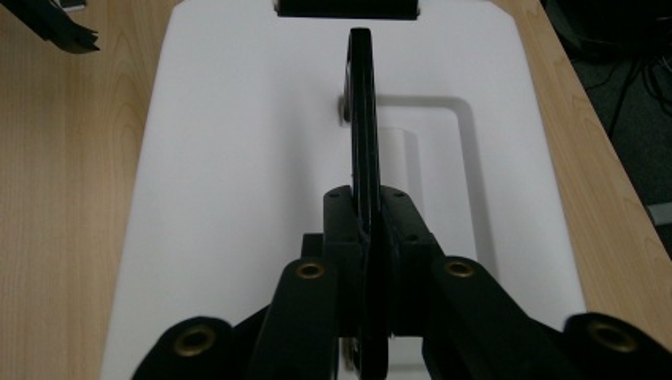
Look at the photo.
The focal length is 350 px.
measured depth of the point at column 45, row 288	24.3cm
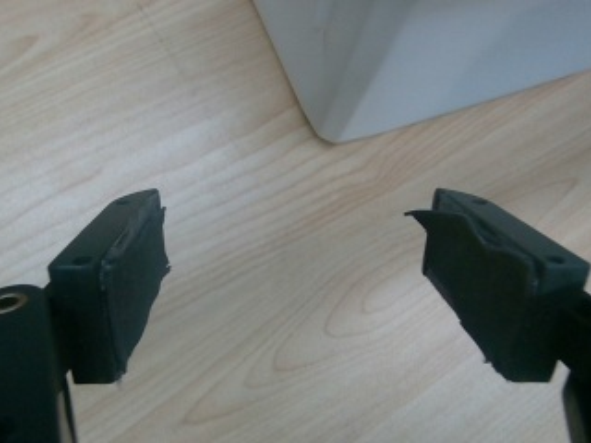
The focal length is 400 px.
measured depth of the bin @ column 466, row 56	18.0cm
